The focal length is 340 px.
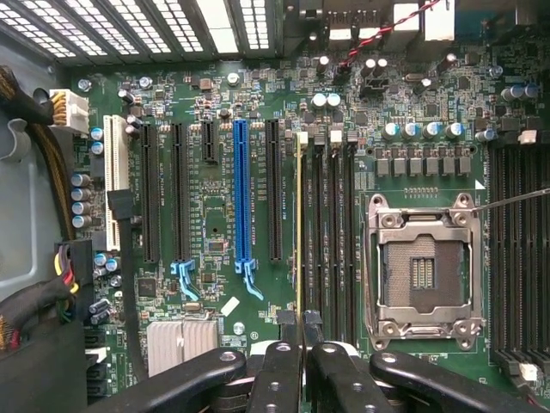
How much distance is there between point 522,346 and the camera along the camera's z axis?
0.712 feet

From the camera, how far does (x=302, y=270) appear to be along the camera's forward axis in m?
0.22

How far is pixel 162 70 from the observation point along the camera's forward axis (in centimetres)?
22.4

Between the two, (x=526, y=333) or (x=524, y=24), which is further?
(x=526, y=333)

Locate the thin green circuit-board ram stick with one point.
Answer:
(298, 224)

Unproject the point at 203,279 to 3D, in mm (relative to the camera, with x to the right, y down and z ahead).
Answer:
(-47, 45, 225)

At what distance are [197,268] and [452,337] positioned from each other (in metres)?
0.17

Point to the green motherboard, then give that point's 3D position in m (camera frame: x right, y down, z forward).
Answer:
(219, 237), at (-0.036, 0.017, 0.225)

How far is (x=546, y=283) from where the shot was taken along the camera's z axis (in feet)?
0.71

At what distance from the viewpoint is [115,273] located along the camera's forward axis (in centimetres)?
22.8

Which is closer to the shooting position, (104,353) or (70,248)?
(70,248)

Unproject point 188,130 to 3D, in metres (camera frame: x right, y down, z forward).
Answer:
(-0.057, -0.053, 0.224)

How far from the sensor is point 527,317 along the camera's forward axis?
21.6 centimetres

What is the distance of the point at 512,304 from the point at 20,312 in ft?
0.93

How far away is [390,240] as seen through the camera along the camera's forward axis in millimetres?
215

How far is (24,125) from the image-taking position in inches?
7.32

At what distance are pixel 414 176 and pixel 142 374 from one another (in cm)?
22.1

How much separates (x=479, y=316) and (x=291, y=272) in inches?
4.91
